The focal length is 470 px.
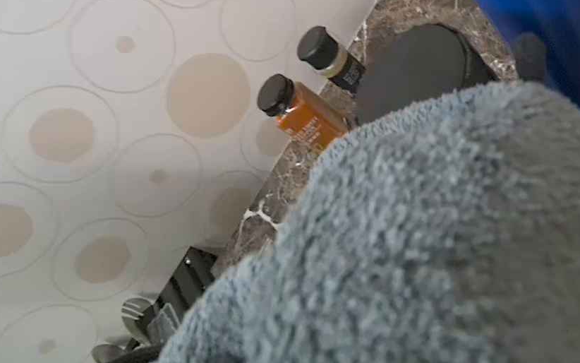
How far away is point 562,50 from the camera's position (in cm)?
25.0

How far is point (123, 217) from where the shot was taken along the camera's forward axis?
2.156 feet

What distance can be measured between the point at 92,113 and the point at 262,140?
20.9cm

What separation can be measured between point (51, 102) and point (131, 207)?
0.150 meters

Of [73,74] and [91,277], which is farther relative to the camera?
[91,277]

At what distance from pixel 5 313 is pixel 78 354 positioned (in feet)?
0.340

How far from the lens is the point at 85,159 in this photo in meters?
0.609

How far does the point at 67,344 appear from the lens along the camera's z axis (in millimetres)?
692

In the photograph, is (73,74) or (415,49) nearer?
(415,49)

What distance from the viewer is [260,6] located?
0.618m

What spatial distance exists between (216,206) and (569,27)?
1.783 feet

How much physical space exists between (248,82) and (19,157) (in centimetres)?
25.3

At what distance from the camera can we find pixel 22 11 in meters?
0.525

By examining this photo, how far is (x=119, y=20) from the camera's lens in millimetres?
563

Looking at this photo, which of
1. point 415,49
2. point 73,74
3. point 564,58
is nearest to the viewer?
point 415,49

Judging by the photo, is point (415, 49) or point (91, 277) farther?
point (91, 277)

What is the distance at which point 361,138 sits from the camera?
0.080m

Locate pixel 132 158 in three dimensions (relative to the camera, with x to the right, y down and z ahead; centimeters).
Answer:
(-17.9, -3.1, 63.1)

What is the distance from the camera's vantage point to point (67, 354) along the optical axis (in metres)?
0.698

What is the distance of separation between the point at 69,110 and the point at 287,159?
24.1 cm

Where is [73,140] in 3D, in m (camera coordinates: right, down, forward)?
(-0.229, -0.047, 0.596)

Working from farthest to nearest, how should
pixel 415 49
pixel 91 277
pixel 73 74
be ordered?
pixel 91 277 → pixel 73 74 → pixel 415 49

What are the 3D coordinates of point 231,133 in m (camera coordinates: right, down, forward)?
(-0.071, -0.064, 0.671)
